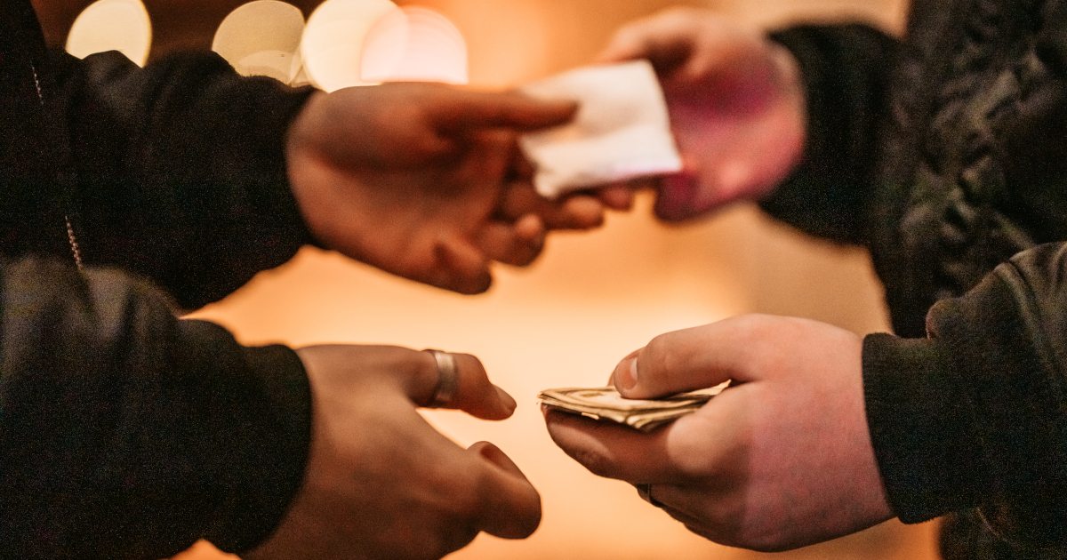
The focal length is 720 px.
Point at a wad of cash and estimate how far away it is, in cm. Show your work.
Pixel: (628, 407)
Edge pixels: (538, 399), (721, 390)
Size in the image = sqrt((721 - 538)**2 + (399 - 390)**2) = 183 px
True size ~ 7.2 cm
Depth = focal length * true size / size in the image = 720 * 7.2 / 183 = 28.3 cm
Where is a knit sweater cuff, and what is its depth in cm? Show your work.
Pixel: (918, 428)
Edge pixels: (893, 336), (942, 513)
Size in the image = sqrt((942 - 893)**2 + (513 - 336)**2) = 184 px
True size ~ 6.6 cm
Depth = focal length * true size / size in the image = 720 * 6.6 / 184 = 25.8 cm
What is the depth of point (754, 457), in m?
0.271
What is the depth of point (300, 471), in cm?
26.8
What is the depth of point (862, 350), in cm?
27.6
